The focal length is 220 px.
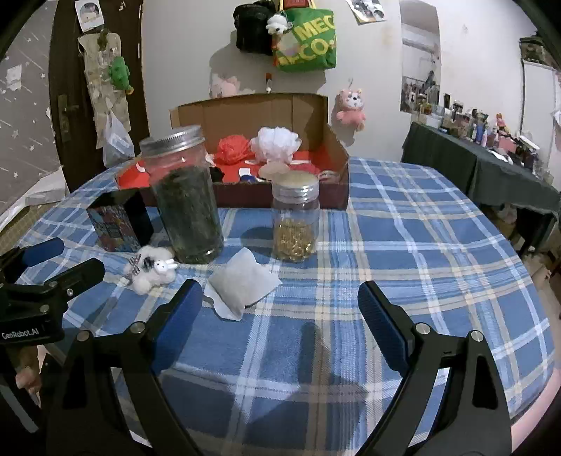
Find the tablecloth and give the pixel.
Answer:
(403,225)

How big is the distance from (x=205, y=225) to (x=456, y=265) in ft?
0.878

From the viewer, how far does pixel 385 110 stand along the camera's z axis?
108.0 cm

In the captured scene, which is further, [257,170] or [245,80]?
[245,80]

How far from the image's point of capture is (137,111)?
113.9cm

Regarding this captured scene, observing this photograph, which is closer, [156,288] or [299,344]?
[299,344]

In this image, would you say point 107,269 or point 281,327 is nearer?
point 281,327

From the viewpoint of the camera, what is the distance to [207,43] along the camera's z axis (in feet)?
3.124

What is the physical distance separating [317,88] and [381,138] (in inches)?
19.83

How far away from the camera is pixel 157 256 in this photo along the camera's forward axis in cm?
19.5

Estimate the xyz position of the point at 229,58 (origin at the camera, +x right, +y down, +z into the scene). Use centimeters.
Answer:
(-30.3, -101.1, 101.6)

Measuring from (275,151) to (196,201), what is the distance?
10.02 inches

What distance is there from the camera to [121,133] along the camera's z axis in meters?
0.912

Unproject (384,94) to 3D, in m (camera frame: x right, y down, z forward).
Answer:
(0.639, -0.778, 1.025)

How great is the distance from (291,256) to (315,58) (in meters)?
1.076

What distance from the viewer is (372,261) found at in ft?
0.647

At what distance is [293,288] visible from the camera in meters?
0.178

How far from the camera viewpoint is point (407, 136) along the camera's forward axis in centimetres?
114.5
